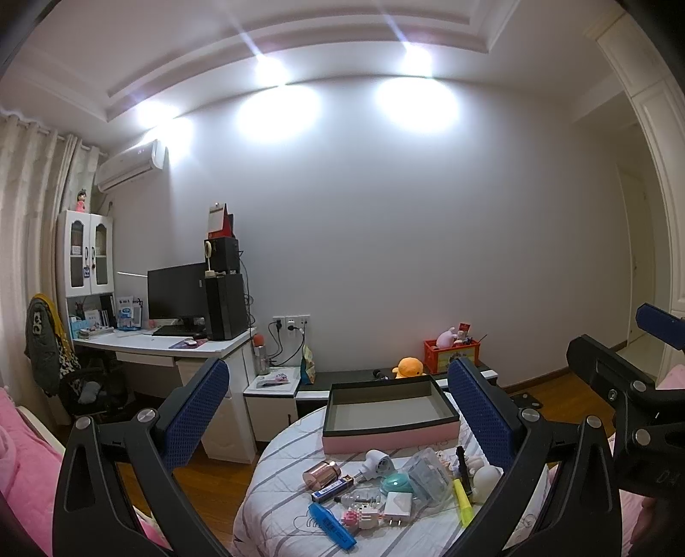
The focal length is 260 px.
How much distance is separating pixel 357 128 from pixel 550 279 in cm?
188.0

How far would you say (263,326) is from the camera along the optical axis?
1688 mm

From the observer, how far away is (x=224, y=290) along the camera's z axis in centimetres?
138.1

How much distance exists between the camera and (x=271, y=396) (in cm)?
130.8

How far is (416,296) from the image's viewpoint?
164.6 cm

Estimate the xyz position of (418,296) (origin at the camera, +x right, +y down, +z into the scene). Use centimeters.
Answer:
(52.5, 9.0, 164.5)

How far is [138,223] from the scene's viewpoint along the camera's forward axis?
1741 mm

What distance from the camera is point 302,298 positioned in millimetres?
1677

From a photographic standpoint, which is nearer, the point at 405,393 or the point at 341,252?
the point at 405,393

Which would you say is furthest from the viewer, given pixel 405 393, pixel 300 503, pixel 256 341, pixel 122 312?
pixel 122 312

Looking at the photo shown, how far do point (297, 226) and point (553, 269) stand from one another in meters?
2.013

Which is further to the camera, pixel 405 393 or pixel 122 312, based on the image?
pixel 122 312

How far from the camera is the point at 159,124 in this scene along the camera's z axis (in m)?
1.706

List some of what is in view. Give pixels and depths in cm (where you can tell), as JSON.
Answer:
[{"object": "yellow highlighter", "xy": [463, 501]}, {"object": "white figurine", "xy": [486, 474], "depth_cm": 26.7}, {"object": "clear plastic box", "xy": [428, 476]}, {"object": "small blue-labelled tube", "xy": [332, 491], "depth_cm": 32.7}, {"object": "blue bar", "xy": [332, 525]}, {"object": "white mini fan", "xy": [377, 465], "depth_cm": 36.6}]

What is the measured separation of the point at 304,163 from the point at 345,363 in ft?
4.475

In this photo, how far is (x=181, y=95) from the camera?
1.435 metres

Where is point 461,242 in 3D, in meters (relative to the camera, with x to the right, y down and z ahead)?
(0.839, -0.266, 1.621)

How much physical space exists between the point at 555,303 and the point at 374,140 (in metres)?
1.914
